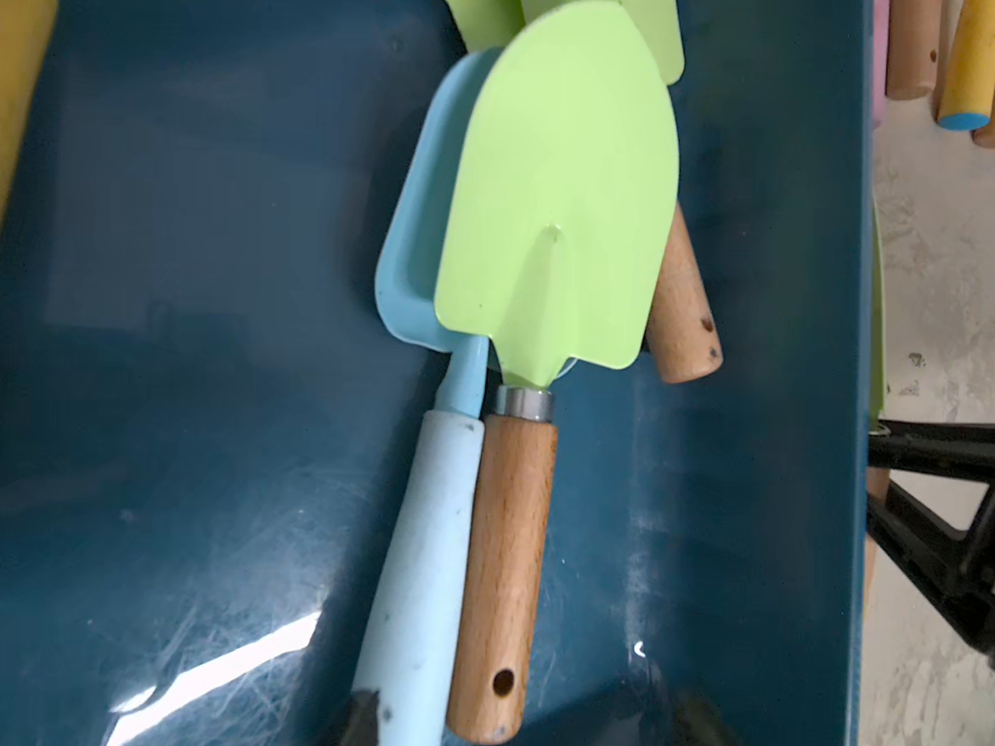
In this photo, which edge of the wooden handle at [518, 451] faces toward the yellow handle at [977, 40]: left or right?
right
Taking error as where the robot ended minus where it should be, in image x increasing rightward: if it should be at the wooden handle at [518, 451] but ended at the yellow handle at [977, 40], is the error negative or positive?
positive
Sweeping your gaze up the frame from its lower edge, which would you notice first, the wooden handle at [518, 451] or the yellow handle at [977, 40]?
the wooden handle
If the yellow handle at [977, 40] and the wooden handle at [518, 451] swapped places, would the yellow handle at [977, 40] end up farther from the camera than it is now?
no
